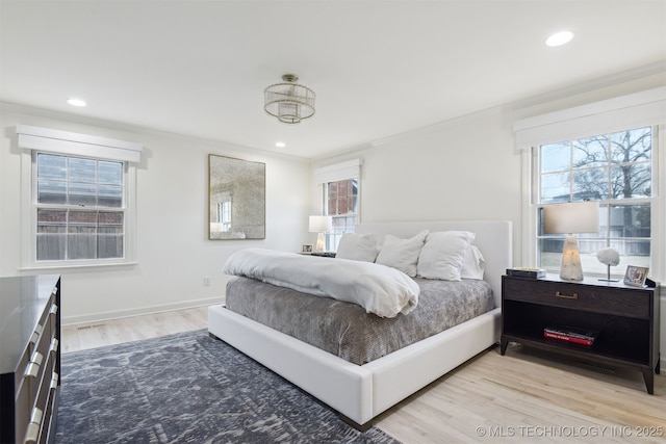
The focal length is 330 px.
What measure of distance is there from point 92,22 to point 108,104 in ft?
5.12

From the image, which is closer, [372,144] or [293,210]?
[372,144]

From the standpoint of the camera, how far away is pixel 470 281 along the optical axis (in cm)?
308

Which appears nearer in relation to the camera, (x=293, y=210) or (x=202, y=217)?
(x=202, y=217)

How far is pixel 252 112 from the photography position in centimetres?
366

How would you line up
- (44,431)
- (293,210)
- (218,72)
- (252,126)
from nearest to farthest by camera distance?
(44,431), (218,72), (252,126), (293,210)

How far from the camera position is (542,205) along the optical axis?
3186 mm

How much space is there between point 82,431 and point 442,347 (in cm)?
219

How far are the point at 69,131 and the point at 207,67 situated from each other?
2.29 m

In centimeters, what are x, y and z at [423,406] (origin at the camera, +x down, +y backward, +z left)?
(114, -202, -56)

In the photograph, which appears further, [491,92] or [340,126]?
[340,126]

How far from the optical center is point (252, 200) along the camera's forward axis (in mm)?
5230

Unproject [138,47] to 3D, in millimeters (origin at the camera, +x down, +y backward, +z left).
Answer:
(-1248, -2338, 1386)

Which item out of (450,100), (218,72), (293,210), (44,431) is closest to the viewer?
(44,431)

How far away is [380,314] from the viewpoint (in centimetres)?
186

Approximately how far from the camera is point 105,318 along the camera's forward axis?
3.92m

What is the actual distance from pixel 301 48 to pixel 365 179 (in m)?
2.76

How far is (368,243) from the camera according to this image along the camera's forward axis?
389 cm

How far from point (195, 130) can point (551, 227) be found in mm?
4139

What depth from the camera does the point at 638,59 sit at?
2525mm

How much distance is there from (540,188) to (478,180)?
2.01 ft

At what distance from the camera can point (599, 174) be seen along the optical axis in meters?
2.94

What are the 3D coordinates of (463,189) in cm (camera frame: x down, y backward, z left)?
(-37, -379, -151)
